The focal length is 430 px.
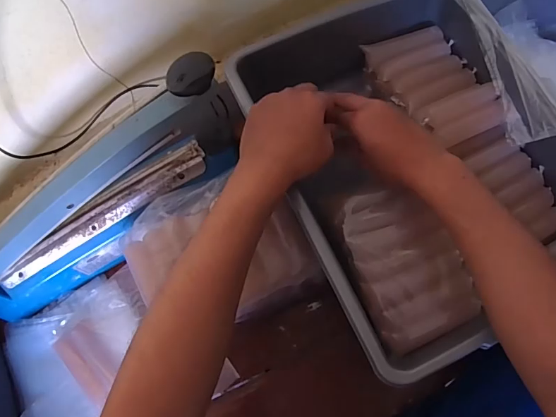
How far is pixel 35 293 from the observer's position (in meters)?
0.49

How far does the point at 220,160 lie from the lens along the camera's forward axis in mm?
468

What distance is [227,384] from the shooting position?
17.86 inches

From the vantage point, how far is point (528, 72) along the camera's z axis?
1.334 ft

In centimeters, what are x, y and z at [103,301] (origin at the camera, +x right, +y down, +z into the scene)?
(-22.1, 11.5, 50.9)

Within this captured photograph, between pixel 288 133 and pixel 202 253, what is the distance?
127 millimetres

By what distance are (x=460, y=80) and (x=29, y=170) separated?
1.907 ft

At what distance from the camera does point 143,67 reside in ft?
1.67

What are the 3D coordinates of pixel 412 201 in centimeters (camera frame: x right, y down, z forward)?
(14.3, -0.9, 44.7)

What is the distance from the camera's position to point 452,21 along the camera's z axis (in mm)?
494

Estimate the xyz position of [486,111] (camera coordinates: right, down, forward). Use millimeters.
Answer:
(238, -115, 447)

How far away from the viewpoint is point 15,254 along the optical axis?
1.444 feet

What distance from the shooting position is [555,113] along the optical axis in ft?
1.27

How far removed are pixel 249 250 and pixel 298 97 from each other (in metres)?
0.15

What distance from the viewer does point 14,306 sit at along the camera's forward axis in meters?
0.48

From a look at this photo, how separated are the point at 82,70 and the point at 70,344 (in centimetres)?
33.9
